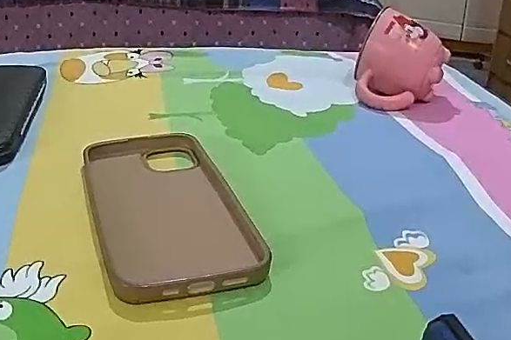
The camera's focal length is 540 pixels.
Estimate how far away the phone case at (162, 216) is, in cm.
29.2
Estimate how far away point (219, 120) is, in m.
0.413
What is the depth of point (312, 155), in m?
0.369
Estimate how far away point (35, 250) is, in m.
0.263
